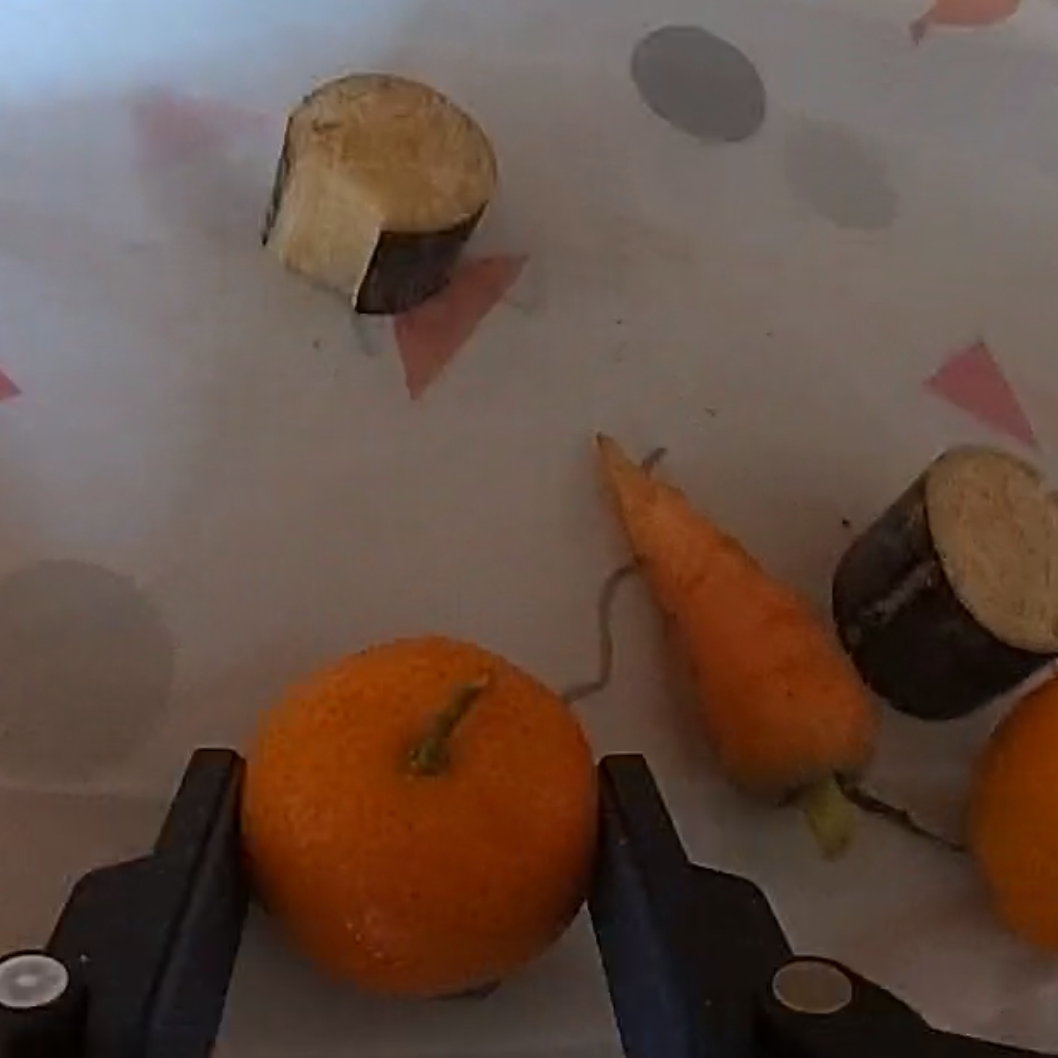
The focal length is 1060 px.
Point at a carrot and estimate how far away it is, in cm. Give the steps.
Location: (733, 631)
Edge pixels: (677, 668), (797, 591)
Size in the image = √((797 − 677)² + (668 − 591)²) = 143 px
Real size ≈ 1.9 cm
Distance = focal length × real size / size in the image = 1060 × 1.9 / 143 = 14.1 cm
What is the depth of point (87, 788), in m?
0.123
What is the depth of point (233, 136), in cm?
18.1
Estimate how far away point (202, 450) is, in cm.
15.0
